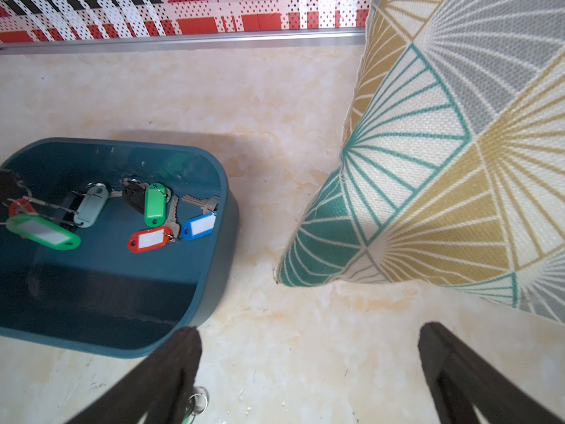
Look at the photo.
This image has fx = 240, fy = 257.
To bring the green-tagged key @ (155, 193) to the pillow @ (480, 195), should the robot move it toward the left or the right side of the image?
right

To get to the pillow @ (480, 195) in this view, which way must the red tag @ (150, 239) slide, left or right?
right

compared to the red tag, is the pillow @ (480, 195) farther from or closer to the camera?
closer

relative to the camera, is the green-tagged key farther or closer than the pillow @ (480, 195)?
farther

